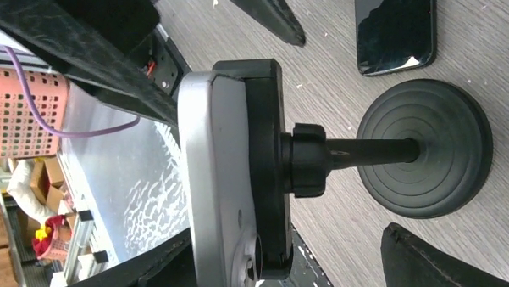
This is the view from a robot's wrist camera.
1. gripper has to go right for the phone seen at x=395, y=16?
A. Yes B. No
A. Yes
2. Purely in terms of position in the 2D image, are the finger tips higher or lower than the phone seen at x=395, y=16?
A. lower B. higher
A. lower
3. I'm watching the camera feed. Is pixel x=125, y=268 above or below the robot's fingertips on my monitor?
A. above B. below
B. below
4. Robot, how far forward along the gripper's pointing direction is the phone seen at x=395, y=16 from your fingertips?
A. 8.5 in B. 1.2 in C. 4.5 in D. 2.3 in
A. 8.5 in
